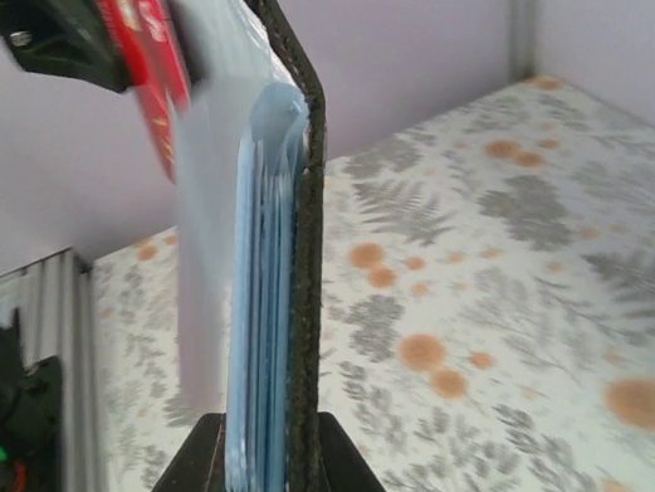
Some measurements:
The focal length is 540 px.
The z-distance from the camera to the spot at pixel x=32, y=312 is 67.0cm.
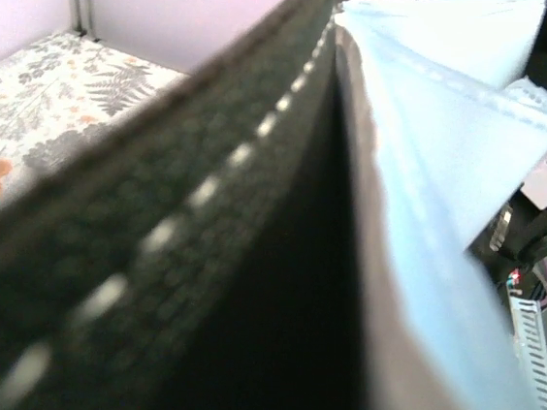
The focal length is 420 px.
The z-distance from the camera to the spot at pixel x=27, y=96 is 63.2cm.
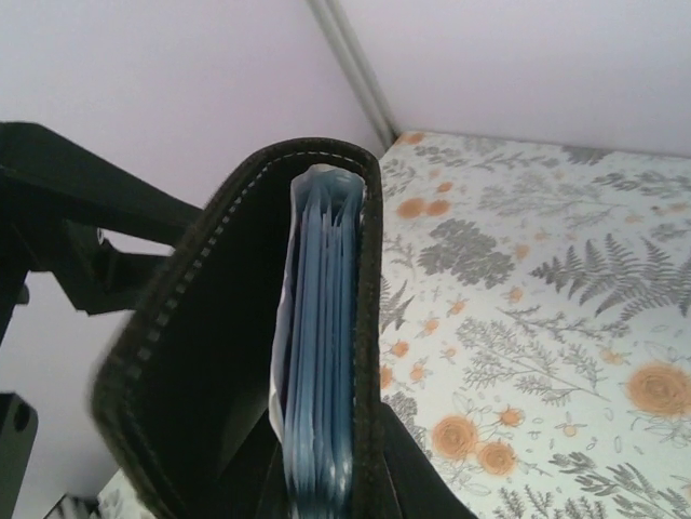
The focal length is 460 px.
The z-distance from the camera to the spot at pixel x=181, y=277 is 7.3cm.
